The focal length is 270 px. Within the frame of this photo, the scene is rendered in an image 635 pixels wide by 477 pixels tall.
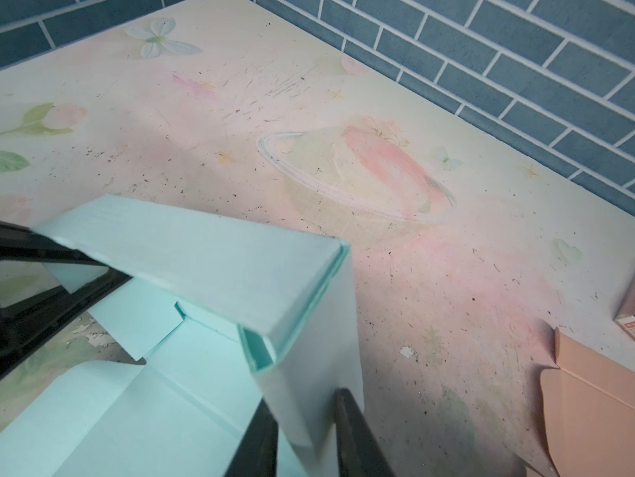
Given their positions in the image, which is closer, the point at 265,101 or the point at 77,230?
the point at 77,230

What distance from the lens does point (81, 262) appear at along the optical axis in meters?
0.137

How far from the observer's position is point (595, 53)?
0.394 metres

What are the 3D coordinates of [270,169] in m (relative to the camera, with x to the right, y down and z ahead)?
(-0.060, -0.080, 0.339)

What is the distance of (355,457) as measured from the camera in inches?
2.49

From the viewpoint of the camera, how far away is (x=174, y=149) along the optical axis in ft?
1.051

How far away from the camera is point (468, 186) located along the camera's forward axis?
1.328 feet

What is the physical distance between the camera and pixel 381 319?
0.890 feet

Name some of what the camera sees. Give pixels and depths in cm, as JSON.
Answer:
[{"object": "turquoise paper box", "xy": [204, 264], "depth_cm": 8.5}]

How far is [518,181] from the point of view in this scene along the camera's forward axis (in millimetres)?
435

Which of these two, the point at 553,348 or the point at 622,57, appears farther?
the point at 622,57

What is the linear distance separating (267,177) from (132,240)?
23.6cm

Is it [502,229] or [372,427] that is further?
[502,229]

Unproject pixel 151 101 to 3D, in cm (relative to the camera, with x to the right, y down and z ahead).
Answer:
(-22.2, -17.0, 35.2)

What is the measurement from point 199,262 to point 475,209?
1.297 ft

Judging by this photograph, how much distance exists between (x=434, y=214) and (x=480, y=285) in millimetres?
96

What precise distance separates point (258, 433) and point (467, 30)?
0.570m

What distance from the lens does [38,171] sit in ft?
0.877
